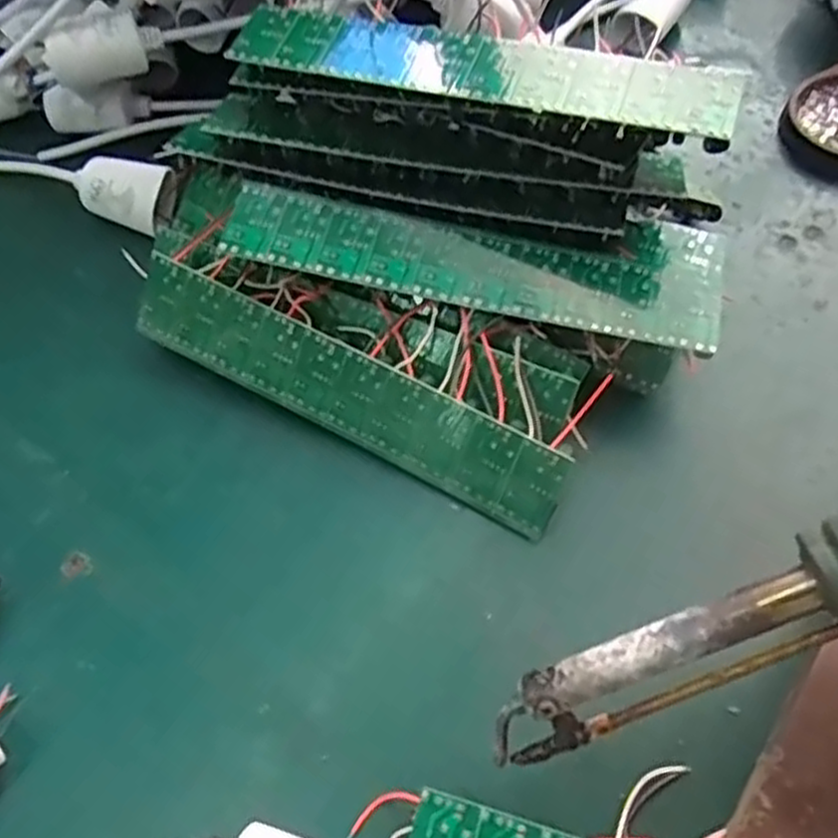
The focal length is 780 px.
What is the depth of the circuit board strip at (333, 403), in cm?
33.0
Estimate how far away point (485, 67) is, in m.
0.30
